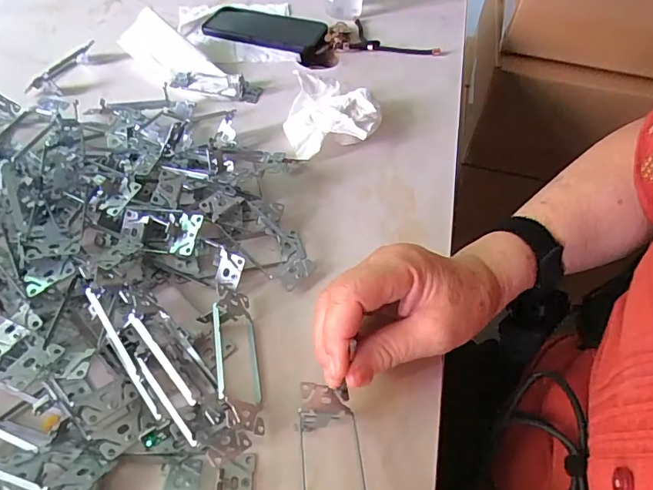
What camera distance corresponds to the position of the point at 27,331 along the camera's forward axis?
289 millimetres

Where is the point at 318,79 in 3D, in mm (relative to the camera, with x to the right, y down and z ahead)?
(-9, -184, 506)

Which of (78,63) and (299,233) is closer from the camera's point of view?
(299,233)

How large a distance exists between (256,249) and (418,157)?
202 millimetres

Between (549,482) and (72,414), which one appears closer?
(72,414)

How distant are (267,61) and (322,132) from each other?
0.199 meters

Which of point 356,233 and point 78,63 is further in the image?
point 78,63

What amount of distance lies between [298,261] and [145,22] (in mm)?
385

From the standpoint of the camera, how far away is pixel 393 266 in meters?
0.278

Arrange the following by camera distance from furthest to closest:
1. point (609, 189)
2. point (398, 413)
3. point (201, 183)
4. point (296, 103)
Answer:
point (296, 103) > point (201, 183) > point (609, 189) > point (398, 413)

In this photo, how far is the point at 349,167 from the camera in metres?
0.460

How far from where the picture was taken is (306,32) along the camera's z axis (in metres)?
0.635

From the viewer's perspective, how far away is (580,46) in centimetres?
74.6

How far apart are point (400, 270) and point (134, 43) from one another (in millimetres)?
462

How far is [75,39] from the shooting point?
23.17 inches

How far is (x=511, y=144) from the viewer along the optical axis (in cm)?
87.9

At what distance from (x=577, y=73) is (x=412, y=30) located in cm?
30.6

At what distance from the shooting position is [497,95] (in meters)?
0.791

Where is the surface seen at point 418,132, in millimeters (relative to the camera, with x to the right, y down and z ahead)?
(102, -124, 506)

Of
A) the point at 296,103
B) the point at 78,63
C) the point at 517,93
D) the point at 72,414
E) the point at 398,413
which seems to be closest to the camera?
the point at 72,414

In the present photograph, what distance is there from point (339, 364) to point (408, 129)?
32.4 centimetres

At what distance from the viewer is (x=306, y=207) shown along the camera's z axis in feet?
1.380

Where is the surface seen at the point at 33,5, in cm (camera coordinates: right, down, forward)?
(-42.7, -34.8, 65.9)
